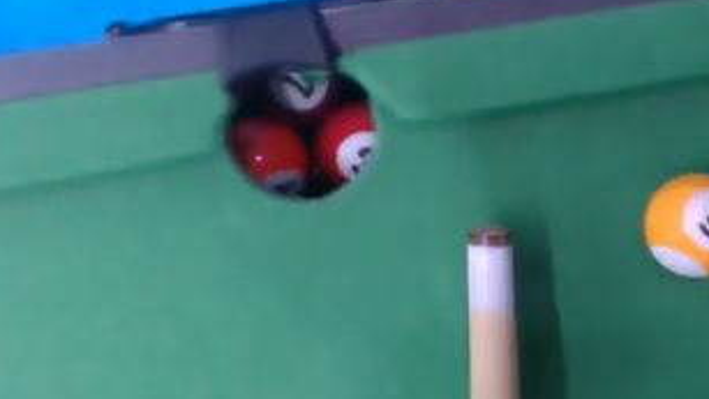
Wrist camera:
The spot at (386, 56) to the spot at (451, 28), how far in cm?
Measured point to point, the spot at (386, 56) and the spot at (451, 28) are 1.6 cm apart.

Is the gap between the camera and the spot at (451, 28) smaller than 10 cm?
no

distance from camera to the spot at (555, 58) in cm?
The spot at (555, 58) has a depth from the camera of 24.0 cm.

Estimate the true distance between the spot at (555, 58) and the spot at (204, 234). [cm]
The actual distance between the spot at (555, 58) and the spot at (204, 234) is close to 9.6 cm.

